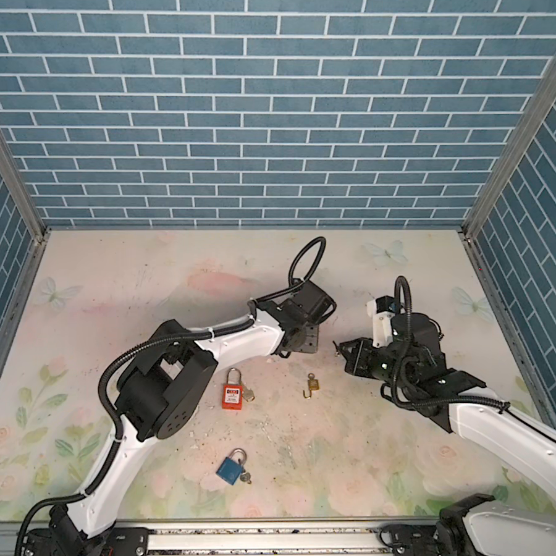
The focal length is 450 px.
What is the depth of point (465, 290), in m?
1.117
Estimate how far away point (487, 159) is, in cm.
111.5
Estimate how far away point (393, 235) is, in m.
1.228
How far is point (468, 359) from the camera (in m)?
0.993
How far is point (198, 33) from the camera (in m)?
0.875
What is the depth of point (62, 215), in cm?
123.9
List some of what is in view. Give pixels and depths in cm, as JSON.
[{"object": "small brass padlock", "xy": [313, 383], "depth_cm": 94.2}, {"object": "red safety padlock", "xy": [233, 393], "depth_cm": 91.7}]
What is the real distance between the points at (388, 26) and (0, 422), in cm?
107.8
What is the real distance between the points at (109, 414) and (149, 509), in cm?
33.7
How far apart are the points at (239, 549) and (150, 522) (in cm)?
16.2
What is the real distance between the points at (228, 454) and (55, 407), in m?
0.362
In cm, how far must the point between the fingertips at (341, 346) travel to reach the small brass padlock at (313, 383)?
11.6
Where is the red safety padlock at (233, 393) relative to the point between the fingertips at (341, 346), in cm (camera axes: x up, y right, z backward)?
-10.1, -21.0, -3.5
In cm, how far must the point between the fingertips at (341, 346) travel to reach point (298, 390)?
14.0
